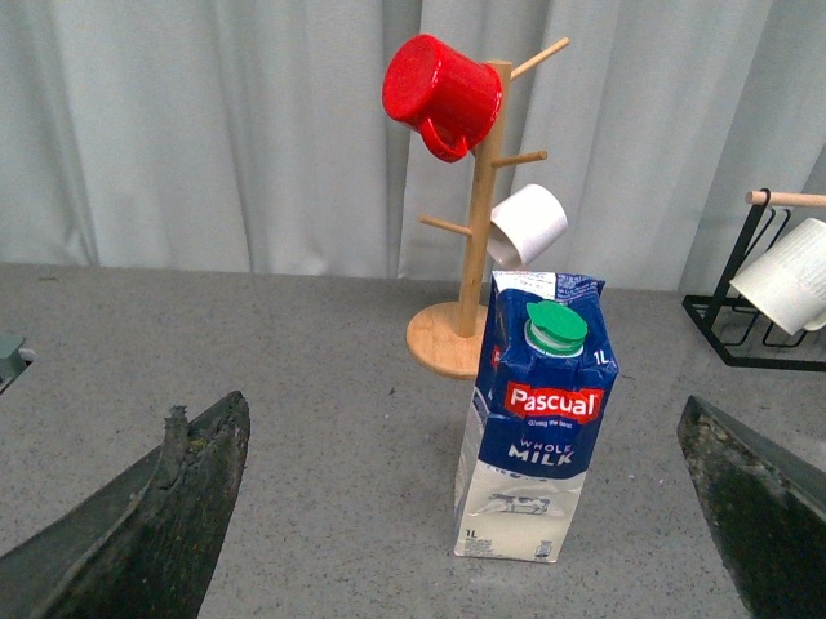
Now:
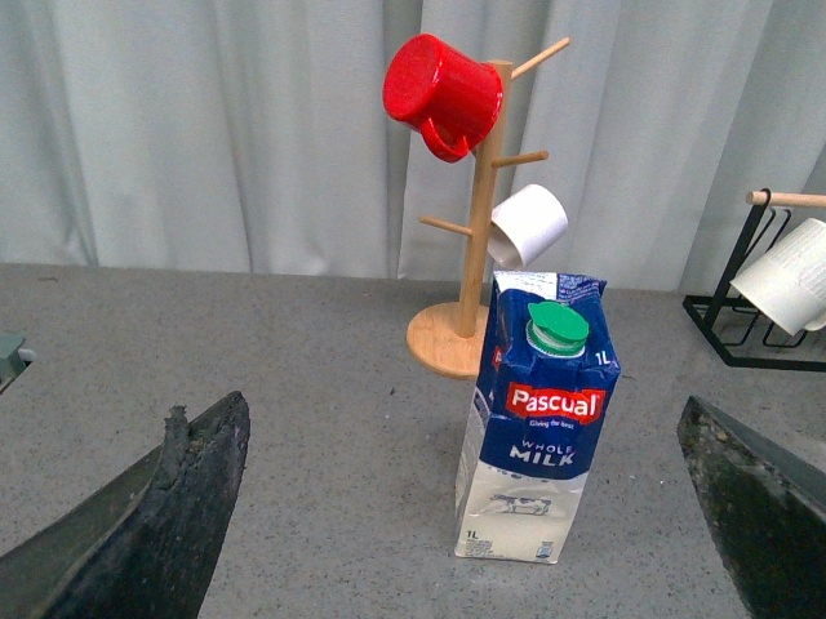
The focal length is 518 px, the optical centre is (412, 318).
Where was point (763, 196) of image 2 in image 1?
[762, 196]
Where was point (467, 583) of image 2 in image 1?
[466, 582]
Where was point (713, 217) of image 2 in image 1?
[712, 217]
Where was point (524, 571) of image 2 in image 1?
[523, 571]
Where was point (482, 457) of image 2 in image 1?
[480, 456]
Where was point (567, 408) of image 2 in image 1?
[565, 407]
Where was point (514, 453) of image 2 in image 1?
[512, 452]
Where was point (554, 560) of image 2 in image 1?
[553, 559]
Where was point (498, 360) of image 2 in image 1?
[497, 359]
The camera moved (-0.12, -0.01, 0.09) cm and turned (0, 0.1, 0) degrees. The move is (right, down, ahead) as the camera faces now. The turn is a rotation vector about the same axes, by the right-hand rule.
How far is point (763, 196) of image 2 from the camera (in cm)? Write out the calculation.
Same point in image 1: (762, 196)
Lens distortion: small
Without the rotation = (762, 196) rotated by (0, -0.1, 0) degrees = (761, 196)
Shift in x = 761 - 763 = -2 px, too small to triangulate
Depth by eye ≈ 53.3 cm
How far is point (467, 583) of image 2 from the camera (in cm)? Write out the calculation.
Same point in image 1: (466, 582)
Lens distortion: small
Without the rotation = (466, 582) rotated by (0, -0.1, 0) degrees = (465, 582)
Shift in x = 465 - 467 = -2 px, too small to triangulate
Depth by eye ≈ 35.7 cm
